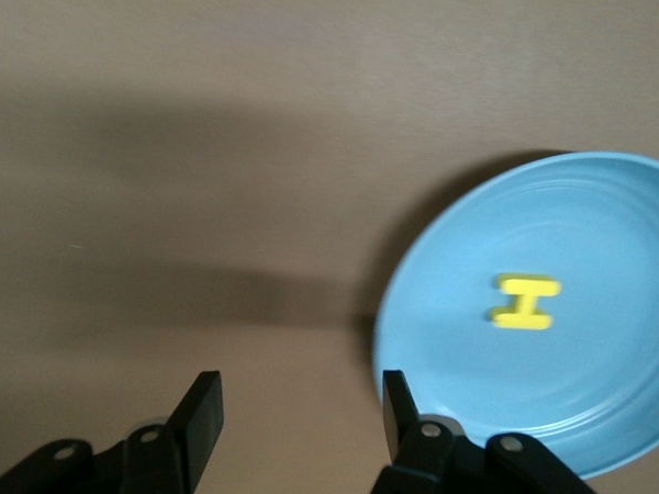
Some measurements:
How far left or right, up or down, and forward or back must the fingertips move to reach the blue plate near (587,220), in inches? Right: 5.7 inches, up: 2.3 inches, forward: 2.4 inches
